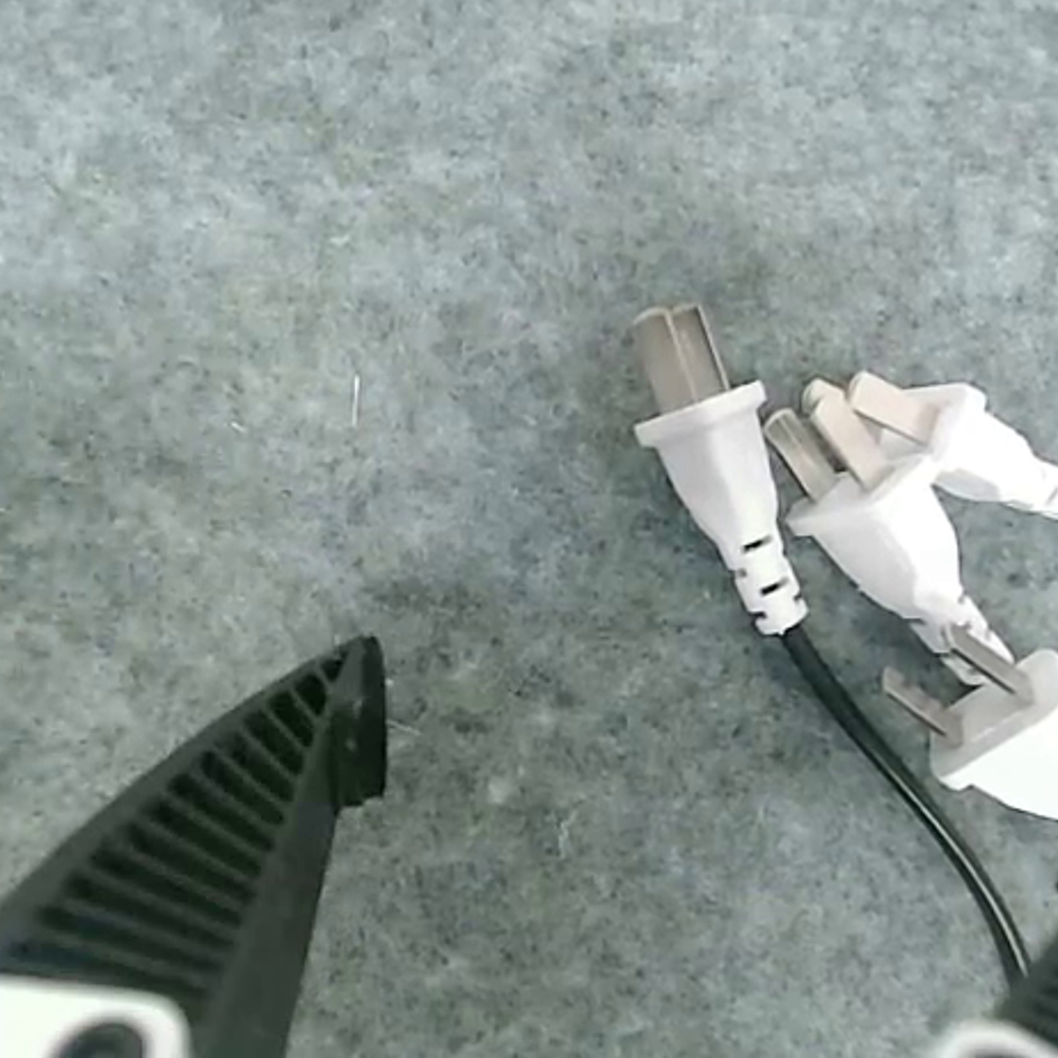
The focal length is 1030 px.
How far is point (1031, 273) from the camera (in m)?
0.188
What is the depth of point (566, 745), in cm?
15.4
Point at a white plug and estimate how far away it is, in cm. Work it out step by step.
Position in the image: (981, 456)
Opposite edges: (947, 491), (995, 418)
Size in pixels = sqrt((995 - 947)^2 + (491 - 418)^2) = 87 px
Actual size: about 1.3 cm
Distance from the camera = focal length * actual size / size in pixels = 1030 * 1.3 / 87 = 15.4 cm
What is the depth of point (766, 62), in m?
0.191
